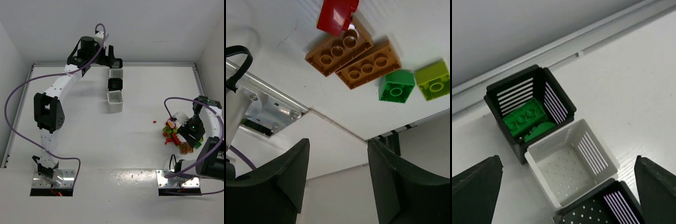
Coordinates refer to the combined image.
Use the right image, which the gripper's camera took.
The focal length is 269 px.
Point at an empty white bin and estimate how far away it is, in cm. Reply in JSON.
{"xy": [571, 160], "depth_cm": 40.3}
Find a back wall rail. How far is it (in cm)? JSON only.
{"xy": [564, 47], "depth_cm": 48.7}
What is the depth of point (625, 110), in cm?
44.9
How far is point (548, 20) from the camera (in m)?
0.442
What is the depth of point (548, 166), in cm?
39.5
